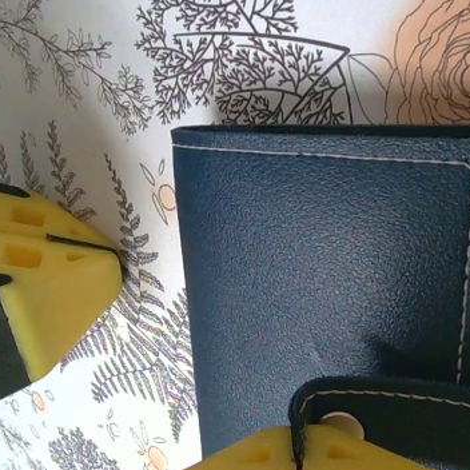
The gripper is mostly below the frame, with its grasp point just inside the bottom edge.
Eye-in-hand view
From the fingertips, how far forward (along the gripper axis) is the navy card holder seen at x=327, y=282? Use centimeters. A rough figure will do.
2 cm
Up or down, in the image from the gripper's camera, to point the fingers at the navy card holder seen at x=327, y=282?
up
